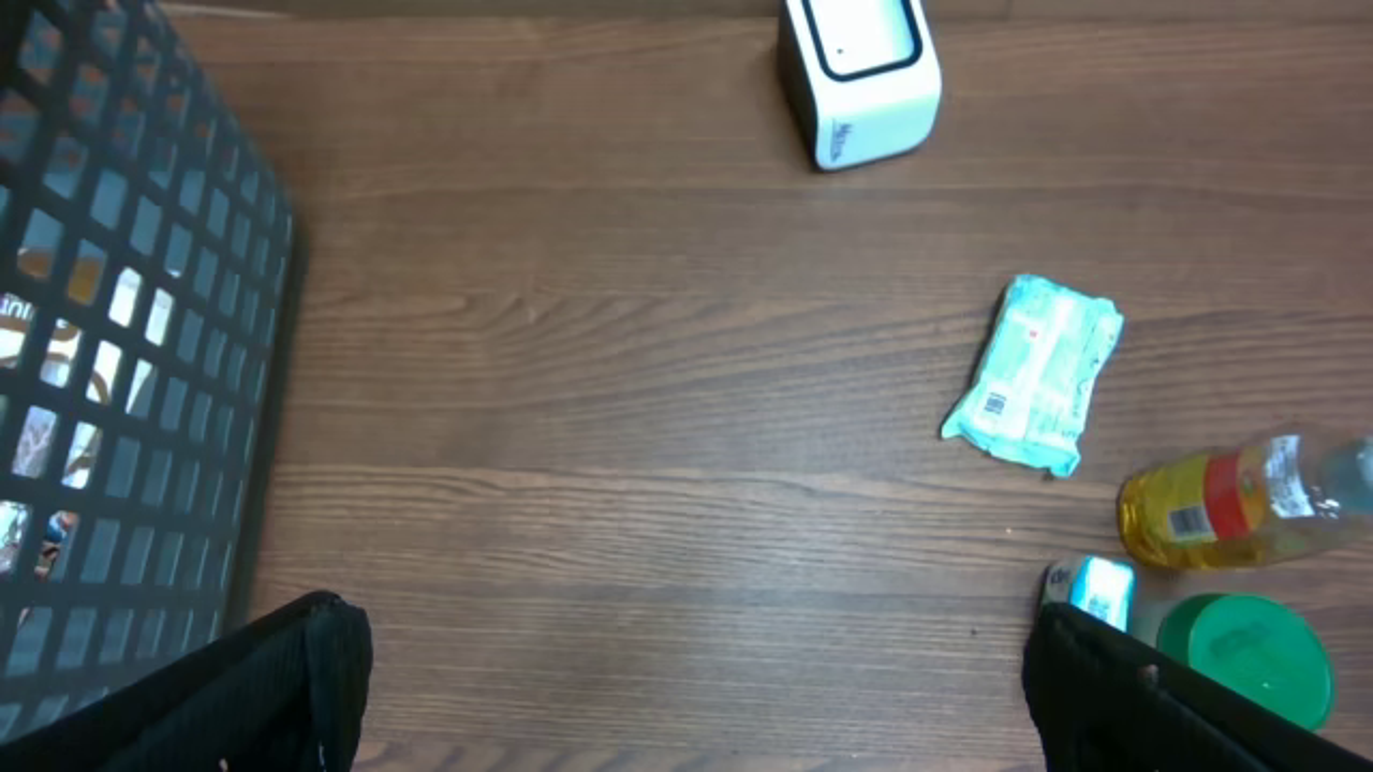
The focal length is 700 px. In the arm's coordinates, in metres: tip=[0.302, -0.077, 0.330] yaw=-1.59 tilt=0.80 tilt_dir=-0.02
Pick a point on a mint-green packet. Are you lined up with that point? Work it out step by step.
Mint-green packet: at (1017, 417)
Going straight down, the gripper lands at: (682, 634)
Error right in the picture ≈ 0.206 m
Error up in the picture ≈ 0.128 m
Picture right, in the arm's axes = (cos(yaw), sin(yaw)) = (cos(-1.59), sin(-1.59)) = (-0.019, -1.000)
Picture up, in the arm's axes = (-sin(yaw), cos(yaw)) = (1.000, -0.019)
Move = error right × picture right + error up × picture up = 0.206 × (-0.019, -1.000) + 0.128 × (1.000, -0.019) = (0.124, -0.208) m
Goal = tip + move = (0.302, -0.077) + (0.124, -0.208) = (0.426, -0.285) m
Length of the move = √(0.124² + (-0.208)²) = 0.242 m
Lined up (within 0.02 m)? 0.242 ≥ 0.02, so no
